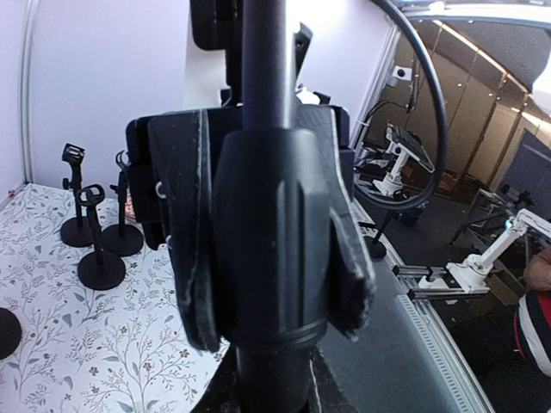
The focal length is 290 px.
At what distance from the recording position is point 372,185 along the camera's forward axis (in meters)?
1.50

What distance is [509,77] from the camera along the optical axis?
312.5cm

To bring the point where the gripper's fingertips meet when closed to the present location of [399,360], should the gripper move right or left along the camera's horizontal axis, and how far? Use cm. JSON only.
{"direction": "right", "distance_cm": 29.3}

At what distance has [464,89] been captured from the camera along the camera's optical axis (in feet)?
10.87

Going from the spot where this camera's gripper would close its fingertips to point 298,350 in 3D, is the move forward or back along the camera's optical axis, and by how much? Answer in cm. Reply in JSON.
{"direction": "back", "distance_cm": 3.7}

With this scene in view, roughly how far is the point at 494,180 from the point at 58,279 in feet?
16.57

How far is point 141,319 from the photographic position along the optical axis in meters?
0.50

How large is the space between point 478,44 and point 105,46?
14.870 ft

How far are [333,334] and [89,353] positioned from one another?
50.0 cm

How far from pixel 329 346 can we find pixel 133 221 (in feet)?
1.89

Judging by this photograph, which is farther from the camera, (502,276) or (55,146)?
(502,276)

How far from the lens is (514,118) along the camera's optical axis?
3333 mm

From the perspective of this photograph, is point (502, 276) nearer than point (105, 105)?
No

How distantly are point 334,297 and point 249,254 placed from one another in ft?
0.07

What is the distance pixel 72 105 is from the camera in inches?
27.12

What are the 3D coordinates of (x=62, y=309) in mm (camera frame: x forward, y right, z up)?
(443, -407, -207)

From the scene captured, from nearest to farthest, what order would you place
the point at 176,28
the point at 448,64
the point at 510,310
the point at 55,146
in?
the point at 176,28 → the point at 55,146 → the point at 510,310 → the point at 448,64

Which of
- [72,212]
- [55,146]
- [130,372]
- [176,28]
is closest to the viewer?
[130,372]

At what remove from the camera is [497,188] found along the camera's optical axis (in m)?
3.05

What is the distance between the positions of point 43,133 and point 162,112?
16.31 inches

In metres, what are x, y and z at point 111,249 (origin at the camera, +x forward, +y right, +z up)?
(0.615, -0.379, -0.111)

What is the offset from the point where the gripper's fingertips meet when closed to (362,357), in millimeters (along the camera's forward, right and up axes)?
(468, 196, -286)

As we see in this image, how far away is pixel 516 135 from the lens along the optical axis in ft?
10.92

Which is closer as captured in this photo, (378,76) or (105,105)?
(105,105)

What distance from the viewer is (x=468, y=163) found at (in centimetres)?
377.7

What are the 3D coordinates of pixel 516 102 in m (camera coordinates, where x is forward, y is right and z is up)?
(3.254, 3.754, 1.537)

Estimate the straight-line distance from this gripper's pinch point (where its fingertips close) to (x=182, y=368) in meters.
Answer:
0.45
